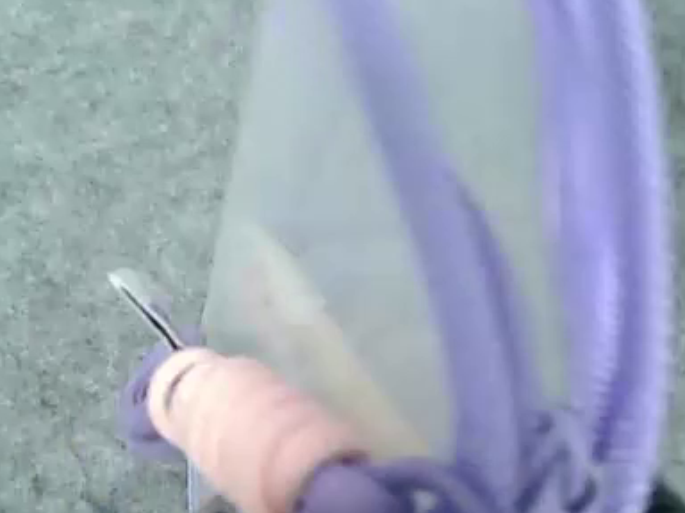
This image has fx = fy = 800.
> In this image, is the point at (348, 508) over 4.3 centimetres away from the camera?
Yes.
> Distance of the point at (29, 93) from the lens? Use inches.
Somewhere near 13.3 inches.
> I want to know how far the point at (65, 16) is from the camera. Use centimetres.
I'd estimate 35.6 centimetres.
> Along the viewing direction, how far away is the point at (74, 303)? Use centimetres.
About 29.8 centimetres from the camera.
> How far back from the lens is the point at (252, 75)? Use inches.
Its depth is about 13.7 inches.
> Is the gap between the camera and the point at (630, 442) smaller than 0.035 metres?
No.
